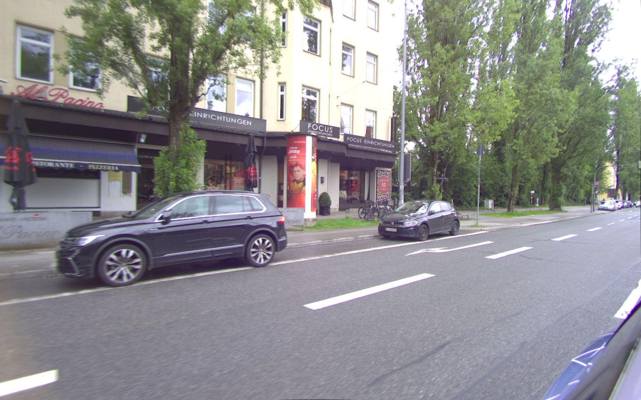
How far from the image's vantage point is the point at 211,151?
1850 cm

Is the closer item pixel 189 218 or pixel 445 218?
pixel 189 218

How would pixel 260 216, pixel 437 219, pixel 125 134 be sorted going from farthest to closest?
pixel 125 134
pixel 437 219
pixel 260 216

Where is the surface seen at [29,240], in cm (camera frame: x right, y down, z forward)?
(-704, 104, 814)

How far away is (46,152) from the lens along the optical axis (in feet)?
41.9

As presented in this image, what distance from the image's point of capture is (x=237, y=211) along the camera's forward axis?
7100mm

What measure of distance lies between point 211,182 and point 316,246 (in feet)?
49.9

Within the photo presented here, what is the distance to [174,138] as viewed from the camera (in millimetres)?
11378

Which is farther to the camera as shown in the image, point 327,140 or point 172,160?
point 327,140

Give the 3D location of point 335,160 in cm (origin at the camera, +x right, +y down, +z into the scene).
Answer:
(136, -247, 2378)

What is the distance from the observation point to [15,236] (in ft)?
26.2

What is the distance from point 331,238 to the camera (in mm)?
11396

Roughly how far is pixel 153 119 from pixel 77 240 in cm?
1137

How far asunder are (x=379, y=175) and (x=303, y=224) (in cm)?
1345

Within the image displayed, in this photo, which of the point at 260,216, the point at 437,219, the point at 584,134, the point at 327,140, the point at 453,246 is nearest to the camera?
the point at 260,216

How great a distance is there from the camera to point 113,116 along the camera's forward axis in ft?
47.8

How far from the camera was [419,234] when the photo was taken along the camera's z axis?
38.0 ft

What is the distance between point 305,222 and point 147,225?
9.38 m

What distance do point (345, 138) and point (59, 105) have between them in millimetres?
15711

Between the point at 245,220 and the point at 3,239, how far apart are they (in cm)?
594

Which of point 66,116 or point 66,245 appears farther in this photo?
point 66,116

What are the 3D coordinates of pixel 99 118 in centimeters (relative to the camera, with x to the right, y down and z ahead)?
(-930, -321, 1421)

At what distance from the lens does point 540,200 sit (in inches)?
1920
